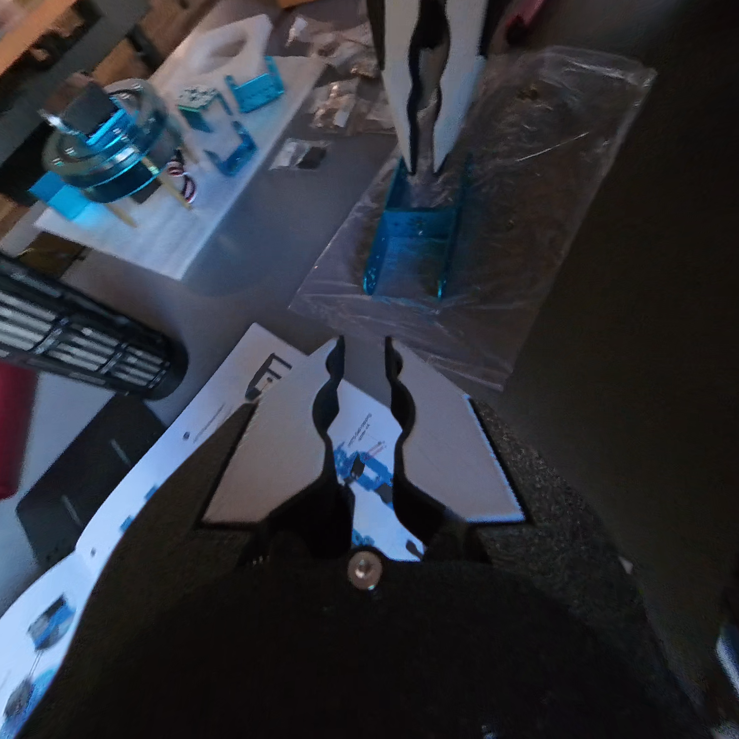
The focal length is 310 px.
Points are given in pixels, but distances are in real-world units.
The estimated distance from point (514, 382) to point (227, 389) is twenty-one centimetres.
The estimated distance from point (40, 565) to point (40, 147) is one hundred fifty-four centimetres.
The estimated distance from point (477, 704) to point (691, 736) is three centimetres.
Point (128, 182) has a depth from the camera of twenty-eight centimetres.
